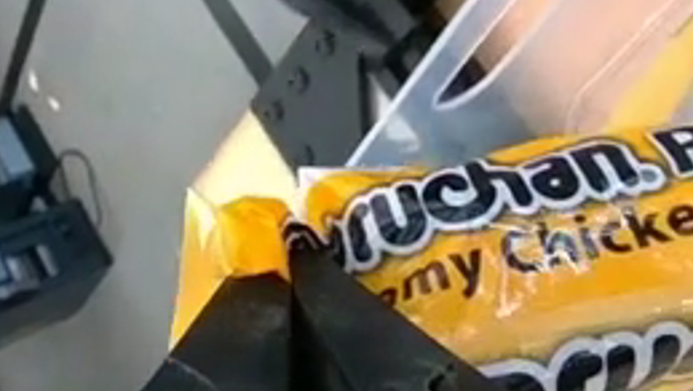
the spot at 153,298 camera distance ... 2.36m
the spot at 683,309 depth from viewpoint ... 0.12m
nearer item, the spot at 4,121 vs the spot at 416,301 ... the spot at 416,301
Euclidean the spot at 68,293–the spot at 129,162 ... 0.53m
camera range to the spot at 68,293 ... 2.48m
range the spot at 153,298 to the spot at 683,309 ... 2.33m
